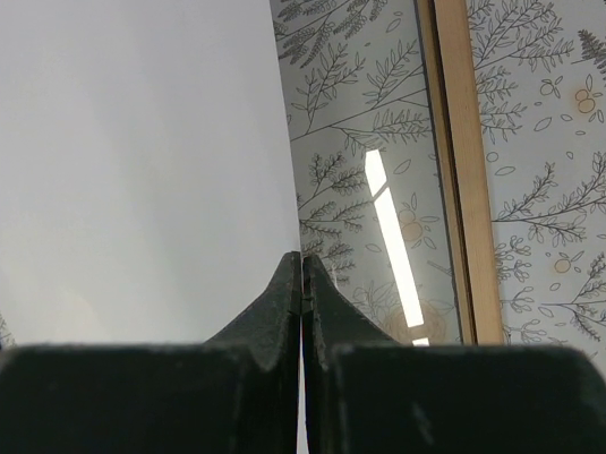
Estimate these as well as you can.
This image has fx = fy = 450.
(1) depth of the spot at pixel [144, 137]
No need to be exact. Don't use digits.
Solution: Twenty-four centimetres
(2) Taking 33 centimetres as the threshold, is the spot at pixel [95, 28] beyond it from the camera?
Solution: No
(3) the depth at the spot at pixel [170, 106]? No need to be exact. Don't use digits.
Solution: Twenty-three centimetres
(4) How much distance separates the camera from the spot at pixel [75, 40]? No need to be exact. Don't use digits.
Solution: Twenty-three centimetres
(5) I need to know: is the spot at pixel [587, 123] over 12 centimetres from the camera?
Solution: Yes
